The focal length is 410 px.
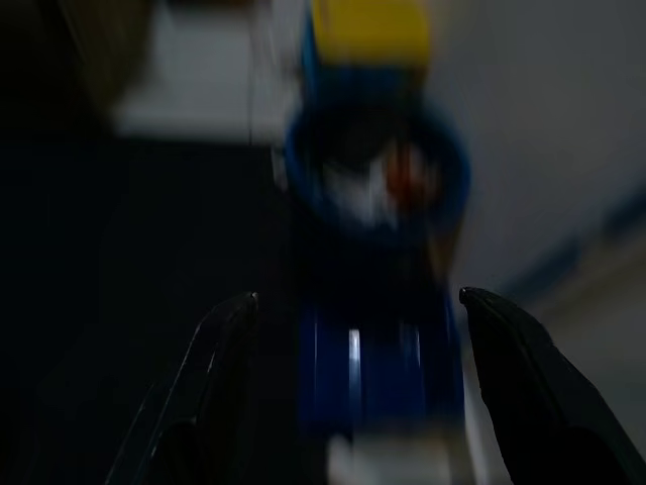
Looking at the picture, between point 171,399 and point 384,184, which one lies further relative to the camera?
point 384,184

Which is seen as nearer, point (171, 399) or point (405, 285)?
point (171, 399)

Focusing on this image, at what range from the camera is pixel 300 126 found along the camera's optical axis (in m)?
0.75

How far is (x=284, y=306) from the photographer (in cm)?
88.7

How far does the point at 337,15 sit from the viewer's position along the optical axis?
88.1 centimetres

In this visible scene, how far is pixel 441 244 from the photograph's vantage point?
0.84 metres

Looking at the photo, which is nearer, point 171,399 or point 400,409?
point 171,399

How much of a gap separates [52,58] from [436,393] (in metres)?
1.05

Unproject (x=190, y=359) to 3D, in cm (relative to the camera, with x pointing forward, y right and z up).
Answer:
(7.8, -2.5, -2.3)

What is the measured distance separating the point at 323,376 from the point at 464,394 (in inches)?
10.55

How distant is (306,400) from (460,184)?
19.59 inches

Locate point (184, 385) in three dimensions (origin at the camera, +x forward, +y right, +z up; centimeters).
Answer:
(7.2, -2.5, -2.6)

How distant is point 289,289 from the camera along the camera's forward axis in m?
0.91

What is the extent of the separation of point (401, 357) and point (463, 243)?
0.919 feet

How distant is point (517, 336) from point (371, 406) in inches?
31.50

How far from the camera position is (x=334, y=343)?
0.86 m

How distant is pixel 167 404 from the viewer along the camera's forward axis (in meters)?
0.07

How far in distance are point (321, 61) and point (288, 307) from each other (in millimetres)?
523

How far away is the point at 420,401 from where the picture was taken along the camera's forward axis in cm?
83.2

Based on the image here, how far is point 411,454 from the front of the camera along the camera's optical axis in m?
0.80

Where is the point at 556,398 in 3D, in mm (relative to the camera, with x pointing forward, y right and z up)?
(69, 40, -27)
